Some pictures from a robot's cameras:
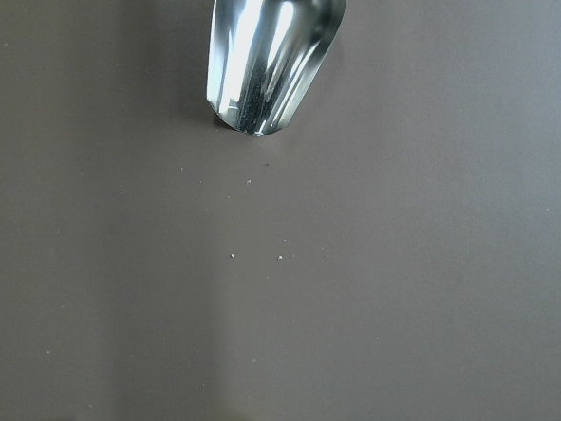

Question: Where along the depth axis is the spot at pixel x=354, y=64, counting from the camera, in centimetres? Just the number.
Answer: 36

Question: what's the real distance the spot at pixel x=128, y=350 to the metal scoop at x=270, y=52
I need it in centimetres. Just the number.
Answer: 27

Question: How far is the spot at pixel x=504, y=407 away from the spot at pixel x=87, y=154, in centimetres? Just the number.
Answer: 40

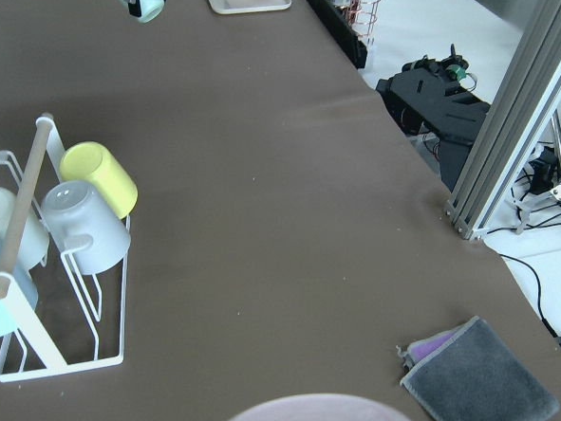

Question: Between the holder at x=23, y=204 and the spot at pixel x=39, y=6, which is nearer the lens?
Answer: holder at x=23, y=204

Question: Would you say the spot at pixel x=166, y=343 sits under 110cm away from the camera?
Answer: Yep.

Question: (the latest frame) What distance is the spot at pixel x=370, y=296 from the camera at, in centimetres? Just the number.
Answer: 56

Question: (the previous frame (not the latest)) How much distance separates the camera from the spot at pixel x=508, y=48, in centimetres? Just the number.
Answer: 36

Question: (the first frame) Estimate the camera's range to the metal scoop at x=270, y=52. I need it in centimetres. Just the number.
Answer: 34

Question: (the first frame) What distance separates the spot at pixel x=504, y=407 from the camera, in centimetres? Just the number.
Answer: 36

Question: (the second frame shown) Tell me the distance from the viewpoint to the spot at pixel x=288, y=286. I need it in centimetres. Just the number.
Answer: 57

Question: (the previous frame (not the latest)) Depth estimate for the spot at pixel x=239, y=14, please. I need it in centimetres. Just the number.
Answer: 33

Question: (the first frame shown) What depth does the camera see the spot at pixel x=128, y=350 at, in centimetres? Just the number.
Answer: 36

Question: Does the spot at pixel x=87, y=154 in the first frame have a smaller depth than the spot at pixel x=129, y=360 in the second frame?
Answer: Yep.

